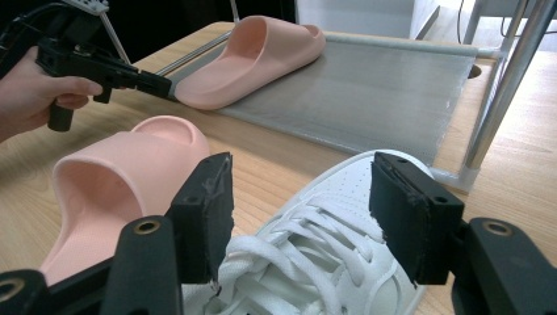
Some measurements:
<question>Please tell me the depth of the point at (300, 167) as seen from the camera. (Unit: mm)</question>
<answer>288 mm</answer>
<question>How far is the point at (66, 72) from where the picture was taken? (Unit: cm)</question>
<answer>30.9 cm</answer>
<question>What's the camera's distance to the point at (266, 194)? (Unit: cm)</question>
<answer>27.0 cm</answer>
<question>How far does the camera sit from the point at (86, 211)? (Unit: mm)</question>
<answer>258 mm</answer>
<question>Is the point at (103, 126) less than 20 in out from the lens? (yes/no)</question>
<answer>yes</answer>
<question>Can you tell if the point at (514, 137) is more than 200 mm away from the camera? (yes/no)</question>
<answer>yes</answer>
